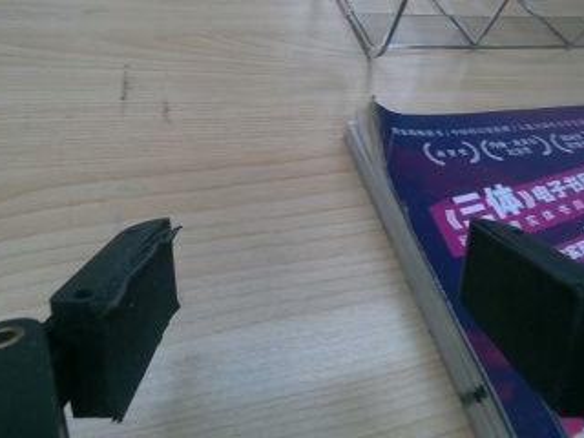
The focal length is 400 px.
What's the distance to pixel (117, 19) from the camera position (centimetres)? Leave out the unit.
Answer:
22.8
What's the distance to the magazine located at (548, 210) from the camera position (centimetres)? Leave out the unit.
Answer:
17.9
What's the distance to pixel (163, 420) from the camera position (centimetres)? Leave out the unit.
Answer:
11.9
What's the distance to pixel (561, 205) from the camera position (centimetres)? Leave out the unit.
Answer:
18.2
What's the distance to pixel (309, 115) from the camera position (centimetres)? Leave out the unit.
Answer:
20.6
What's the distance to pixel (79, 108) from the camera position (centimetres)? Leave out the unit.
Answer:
18.4
